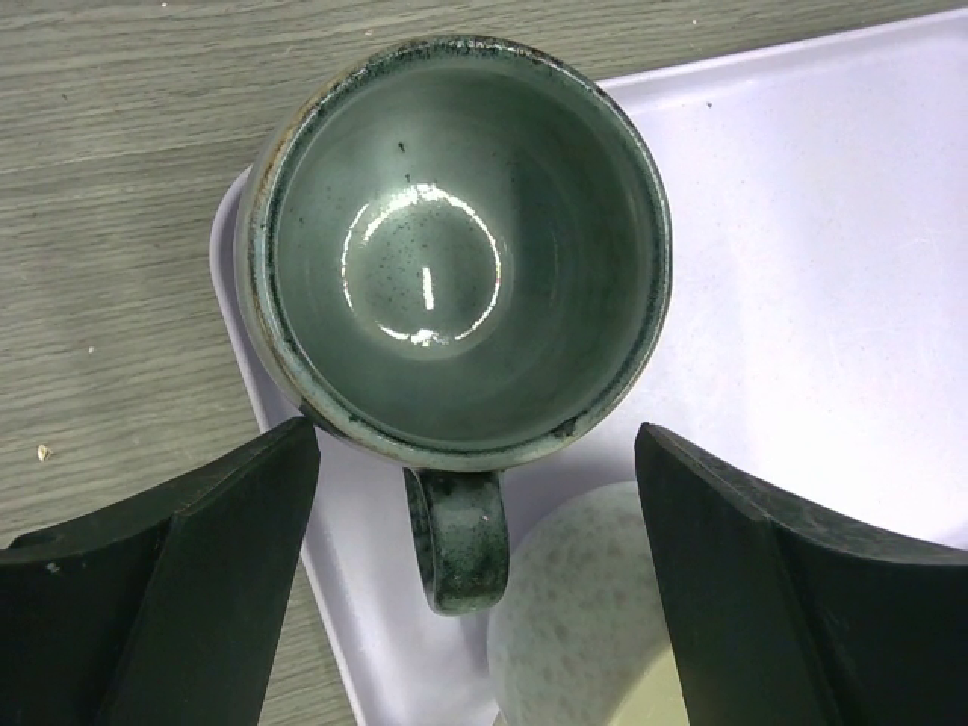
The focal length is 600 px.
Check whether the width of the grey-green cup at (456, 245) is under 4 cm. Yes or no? No
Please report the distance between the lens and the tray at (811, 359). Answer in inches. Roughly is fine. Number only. 9
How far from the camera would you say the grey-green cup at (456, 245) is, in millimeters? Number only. 157
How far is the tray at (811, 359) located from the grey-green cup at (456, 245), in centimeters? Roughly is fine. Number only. 15
